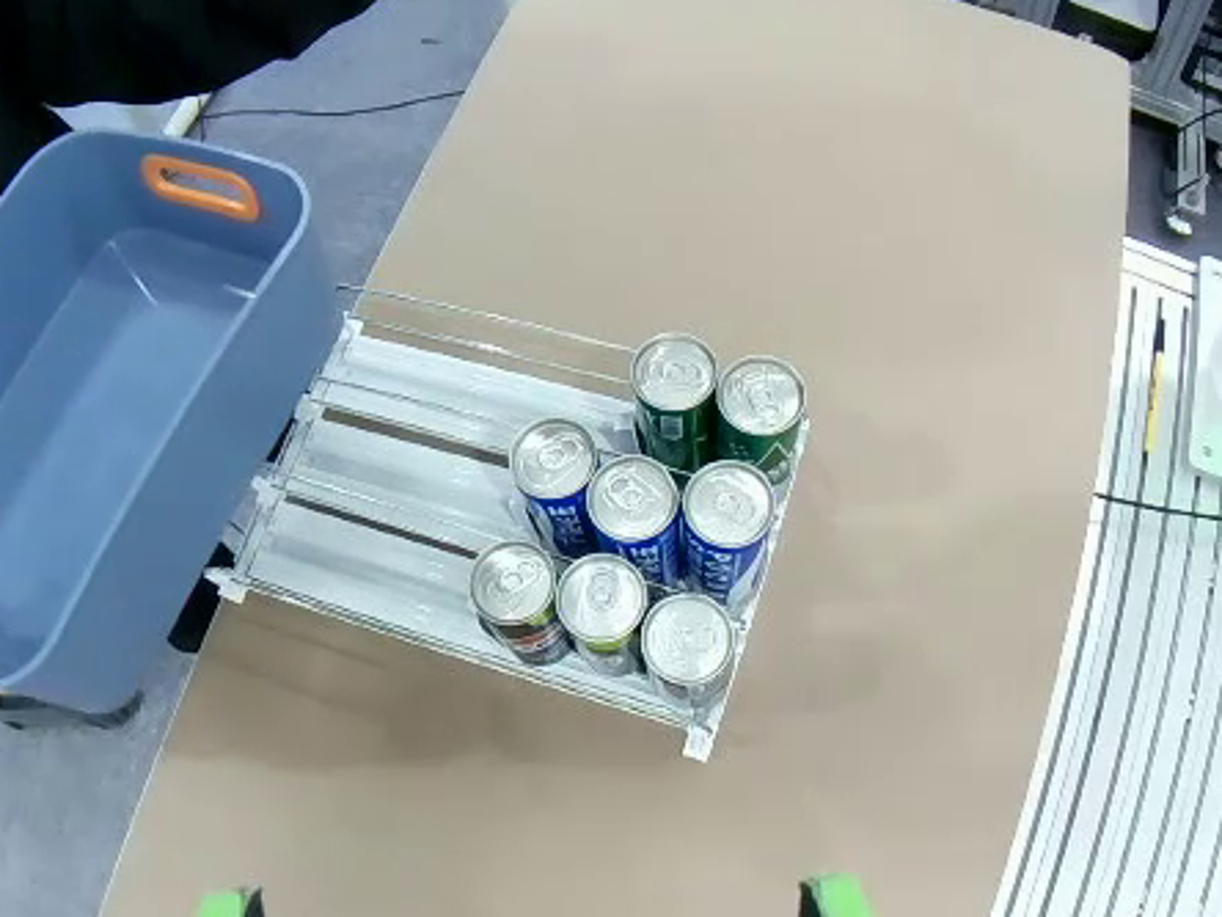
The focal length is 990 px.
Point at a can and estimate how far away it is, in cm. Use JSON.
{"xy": [516, 574], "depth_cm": 56.7}
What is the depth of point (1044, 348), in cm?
68.3
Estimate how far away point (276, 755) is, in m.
0.691
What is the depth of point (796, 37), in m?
0.793
